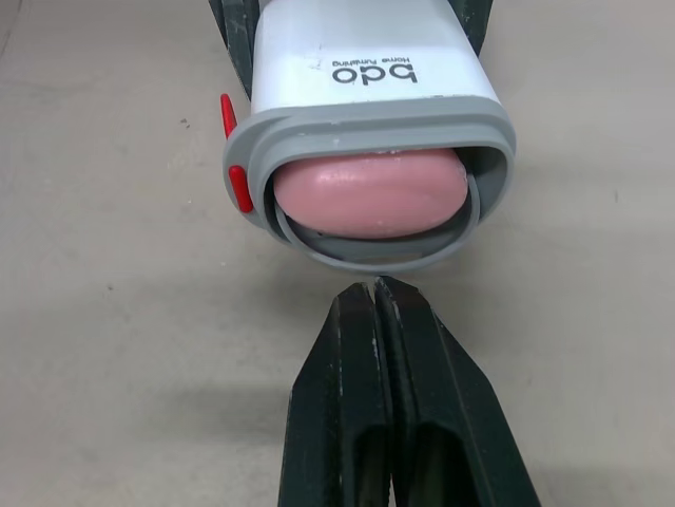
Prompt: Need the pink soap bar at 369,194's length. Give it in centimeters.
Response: 4.5cm.

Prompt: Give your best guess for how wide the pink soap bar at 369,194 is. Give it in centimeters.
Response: 2.0cm.

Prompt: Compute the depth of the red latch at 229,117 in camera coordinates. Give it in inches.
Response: 5.1in.

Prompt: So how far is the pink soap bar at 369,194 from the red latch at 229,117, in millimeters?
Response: 61mm.

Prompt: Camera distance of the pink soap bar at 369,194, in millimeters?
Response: 95mm.

